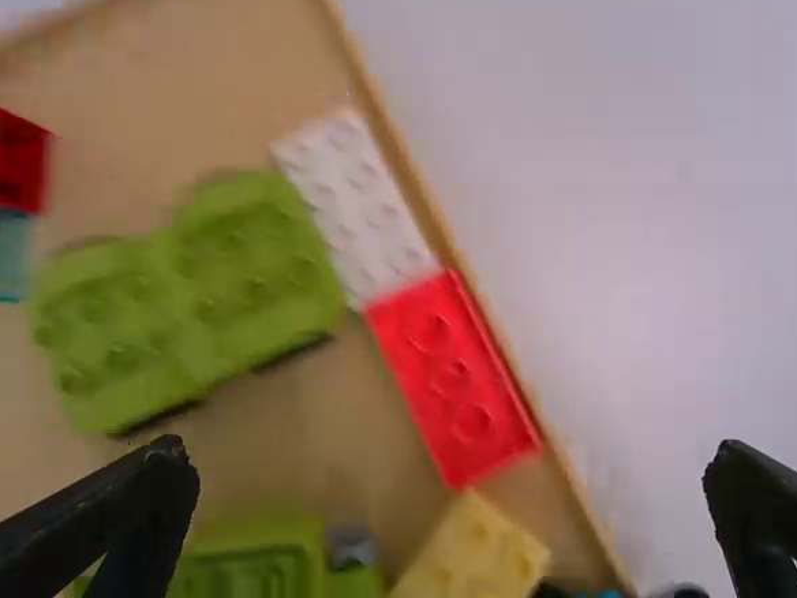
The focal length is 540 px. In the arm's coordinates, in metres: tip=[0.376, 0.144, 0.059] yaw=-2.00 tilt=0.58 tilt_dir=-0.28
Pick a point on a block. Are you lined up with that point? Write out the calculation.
Block: at (468, 410)
Spot straight below the gripper: (471, 409)
Offset right in the image ≈ -0.001 m
Offset up in the image ≈ 0.000 m
Image right, in the arm's axes = (cos(yaw), sin(yaw)) = (cos(-2.00), sin(-2.00)) = (-0.416, -0.909)
Image up, in the arm's axes = (-sin(yaw), cos(yaw)) = (0.909, -0.416)
Move = offset right * image right + offset up * image up = -0.001 * (-0.416, -0.909) + 0.000 * (0.909, -0.416) = (0.000, 0.001) m
Target = tip + move = (0.376, 0.144) + (0.000, 0.001) = (0.376, 0.145) m
Length of the move = sqrt(0.000^2 + 0.001^2) = 0.001 m
Lined up (within 0.02 m)? 0.001 < 0.02, so yes
